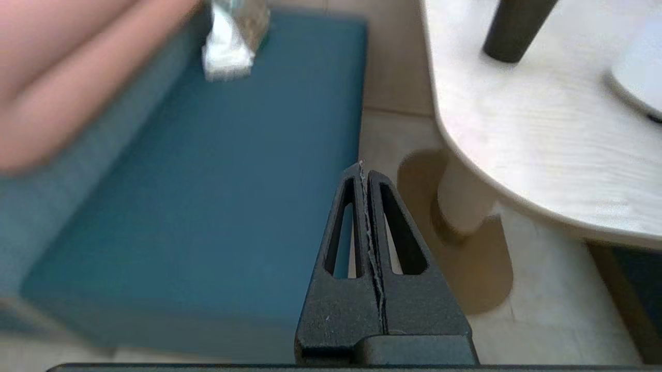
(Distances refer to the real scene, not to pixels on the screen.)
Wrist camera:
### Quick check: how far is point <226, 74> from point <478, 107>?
0.747 m.

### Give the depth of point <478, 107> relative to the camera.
0.427 m.

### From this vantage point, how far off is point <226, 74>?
0.949 m.

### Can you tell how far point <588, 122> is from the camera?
0.429 m.

